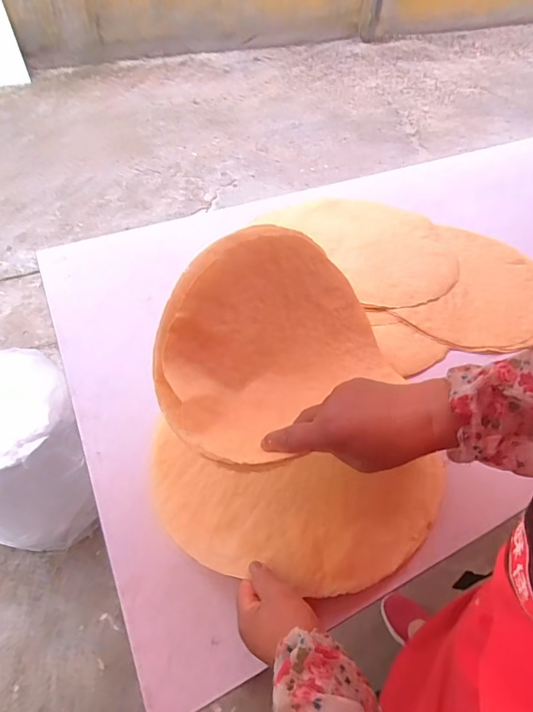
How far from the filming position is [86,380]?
0.627 metres

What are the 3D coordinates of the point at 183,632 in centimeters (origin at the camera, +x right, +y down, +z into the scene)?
(-8.5, 28.4, 42.8)

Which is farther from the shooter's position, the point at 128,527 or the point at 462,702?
the point at 128,527

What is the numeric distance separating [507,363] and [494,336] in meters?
0.445

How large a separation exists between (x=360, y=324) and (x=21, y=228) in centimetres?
234.9

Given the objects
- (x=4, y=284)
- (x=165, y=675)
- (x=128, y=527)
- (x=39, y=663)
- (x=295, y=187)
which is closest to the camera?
(x=165, y=675)

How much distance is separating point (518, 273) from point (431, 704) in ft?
2.427

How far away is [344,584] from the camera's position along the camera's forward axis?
1.462 feet

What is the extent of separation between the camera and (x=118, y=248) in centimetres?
86.3

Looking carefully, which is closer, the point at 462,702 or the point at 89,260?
the point at 462,702

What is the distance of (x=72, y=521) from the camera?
1.073 meters

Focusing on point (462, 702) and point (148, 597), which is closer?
point (462, 702)

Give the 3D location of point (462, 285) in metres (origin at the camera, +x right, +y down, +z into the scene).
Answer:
(0.375, -0.136, 0.798)

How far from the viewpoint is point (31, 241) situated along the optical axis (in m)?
2.230

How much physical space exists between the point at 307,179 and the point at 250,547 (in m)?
2.613

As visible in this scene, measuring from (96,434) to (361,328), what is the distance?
16.06 inches

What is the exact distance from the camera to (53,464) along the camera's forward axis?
0.903 m

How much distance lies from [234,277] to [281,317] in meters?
0.084

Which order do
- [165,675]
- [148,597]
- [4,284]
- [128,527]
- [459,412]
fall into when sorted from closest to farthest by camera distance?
[459,412] → [165,675] → [148,597] → [128,527] → [4,284]

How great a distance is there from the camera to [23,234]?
2278mm

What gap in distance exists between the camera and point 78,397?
2.009 feet

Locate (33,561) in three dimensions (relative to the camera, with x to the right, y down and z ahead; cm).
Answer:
(-64.8, 57.2, 116.0)

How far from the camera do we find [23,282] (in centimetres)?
202.6
